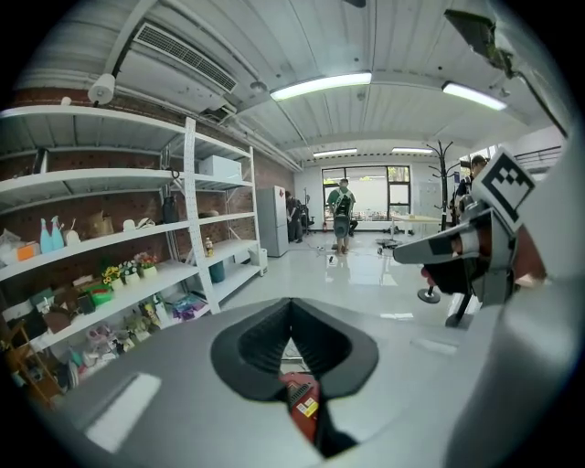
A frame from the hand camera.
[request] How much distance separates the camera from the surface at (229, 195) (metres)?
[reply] 2.05
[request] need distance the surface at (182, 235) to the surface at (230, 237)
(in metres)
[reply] 0.80
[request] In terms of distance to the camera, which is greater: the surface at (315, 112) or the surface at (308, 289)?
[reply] surface at (315, 112)
